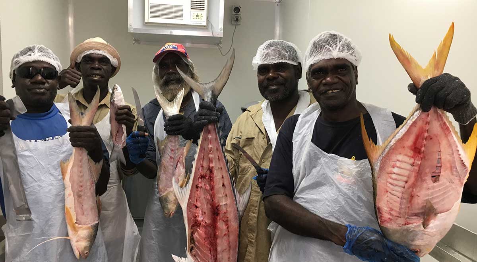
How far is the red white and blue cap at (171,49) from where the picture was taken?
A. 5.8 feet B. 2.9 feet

A.

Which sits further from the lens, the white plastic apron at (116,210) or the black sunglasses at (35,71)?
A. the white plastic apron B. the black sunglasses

A.

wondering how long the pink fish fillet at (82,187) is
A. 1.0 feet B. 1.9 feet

B.

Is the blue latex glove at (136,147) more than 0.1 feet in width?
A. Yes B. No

A.

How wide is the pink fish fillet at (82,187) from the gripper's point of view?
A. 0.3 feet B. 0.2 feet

A.

